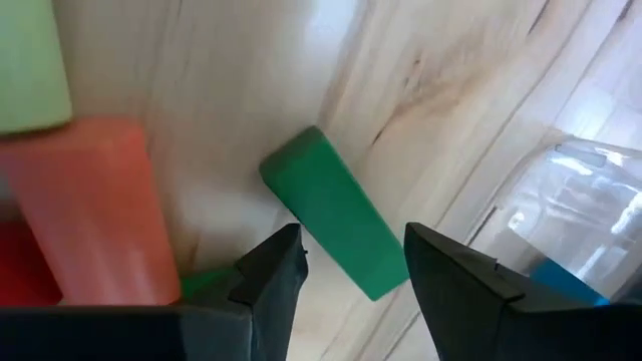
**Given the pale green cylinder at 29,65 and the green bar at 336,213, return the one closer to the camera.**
The pale green cylinder.

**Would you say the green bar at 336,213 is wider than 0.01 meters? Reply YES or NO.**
YES.

